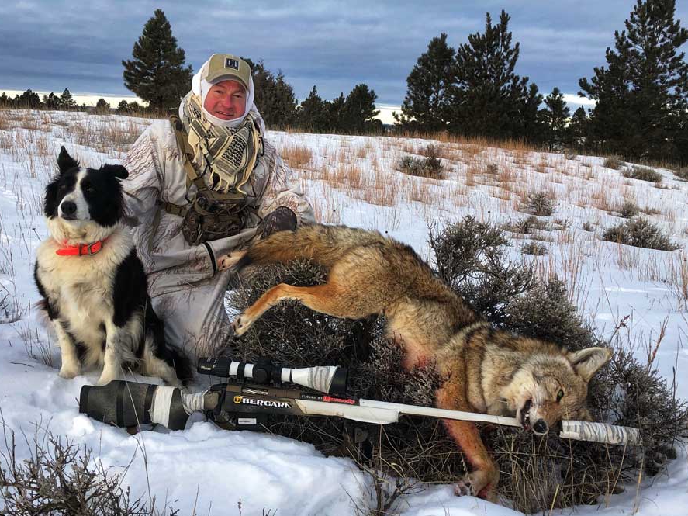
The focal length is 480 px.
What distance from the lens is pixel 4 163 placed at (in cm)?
889

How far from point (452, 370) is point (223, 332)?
2.20m

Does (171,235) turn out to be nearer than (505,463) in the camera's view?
No

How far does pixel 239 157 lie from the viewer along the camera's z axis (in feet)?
13.9

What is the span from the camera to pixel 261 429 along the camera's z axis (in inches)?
117

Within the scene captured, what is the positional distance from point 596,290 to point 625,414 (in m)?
2.93

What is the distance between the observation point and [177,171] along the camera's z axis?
13.9 feet

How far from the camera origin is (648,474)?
2889 mm

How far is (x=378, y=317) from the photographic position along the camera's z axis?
142 inches

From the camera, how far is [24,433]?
2.54 m

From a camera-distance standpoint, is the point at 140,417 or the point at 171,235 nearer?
the point at 140,417

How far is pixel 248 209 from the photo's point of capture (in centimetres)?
464

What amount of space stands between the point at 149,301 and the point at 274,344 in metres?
1.03

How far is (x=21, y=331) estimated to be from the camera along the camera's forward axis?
154 inches

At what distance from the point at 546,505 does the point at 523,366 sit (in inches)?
28.7

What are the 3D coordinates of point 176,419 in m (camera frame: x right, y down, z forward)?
(-0.99, 0.96, 2.83)

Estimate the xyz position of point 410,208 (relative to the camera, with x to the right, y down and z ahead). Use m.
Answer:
(1.25, -0.93, 9.18)

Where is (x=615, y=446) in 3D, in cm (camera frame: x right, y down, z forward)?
(162, 113, 293)

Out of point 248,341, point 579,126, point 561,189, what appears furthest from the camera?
point 579,126

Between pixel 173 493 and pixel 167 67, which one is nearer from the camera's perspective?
pixel 173 493

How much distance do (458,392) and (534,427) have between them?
0.52m

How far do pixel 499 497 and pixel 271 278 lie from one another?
2109mm

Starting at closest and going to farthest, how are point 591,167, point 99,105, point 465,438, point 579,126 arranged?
point 465,438 < point 591,167 < point 99,105 < point 579,126
